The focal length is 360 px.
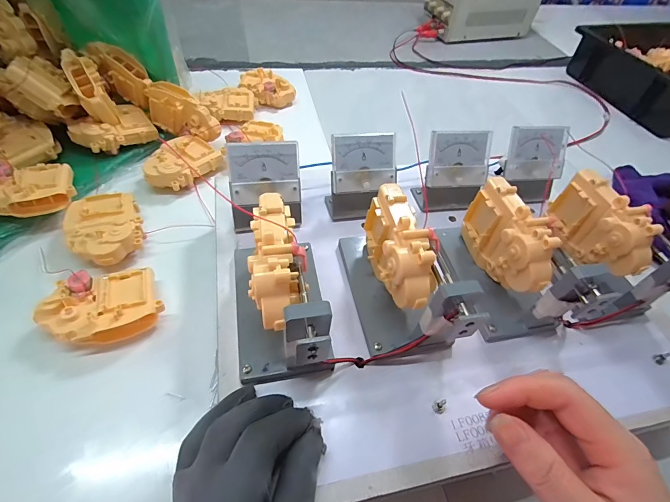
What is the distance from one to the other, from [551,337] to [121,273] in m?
0.402

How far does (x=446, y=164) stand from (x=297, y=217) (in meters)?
0.163

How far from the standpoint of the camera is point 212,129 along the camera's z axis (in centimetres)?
50.9

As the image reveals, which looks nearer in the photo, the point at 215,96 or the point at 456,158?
the point at 456,158

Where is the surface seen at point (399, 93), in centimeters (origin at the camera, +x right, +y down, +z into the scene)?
(12.4, -30.1, 68.3)

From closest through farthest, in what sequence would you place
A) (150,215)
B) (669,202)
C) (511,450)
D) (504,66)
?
1. (511,450)
2. (150,215)
3. (669,202)
4. (504,66)

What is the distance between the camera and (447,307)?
0.804 ft

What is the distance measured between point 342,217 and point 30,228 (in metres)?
0.349

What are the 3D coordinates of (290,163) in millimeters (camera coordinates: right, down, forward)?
(-41, -80, 329)

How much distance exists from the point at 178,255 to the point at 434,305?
30.1cm

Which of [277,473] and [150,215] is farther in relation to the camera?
[150,215]

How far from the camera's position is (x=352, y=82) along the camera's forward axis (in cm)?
71.6

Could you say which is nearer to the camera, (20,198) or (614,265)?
(614,265)

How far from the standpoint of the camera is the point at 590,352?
300mm

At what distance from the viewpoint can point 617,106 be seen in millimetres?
758

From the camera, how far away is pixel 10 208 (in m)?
0.377

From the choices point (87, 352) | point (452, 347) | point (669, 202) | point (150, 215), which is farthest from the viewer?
point (669, 202)

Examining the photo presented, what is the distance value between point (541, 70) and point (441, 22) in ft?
0.875

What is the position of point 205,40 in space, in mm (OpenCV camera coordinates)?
(-278, -453, 770)

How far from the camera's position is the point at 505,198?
0.296 metres

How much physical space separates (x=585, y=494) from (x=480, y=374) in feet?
0.351

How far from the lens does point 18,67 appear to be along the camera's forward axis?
1.307ft

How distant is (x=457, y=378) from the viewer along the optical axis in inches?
10.87
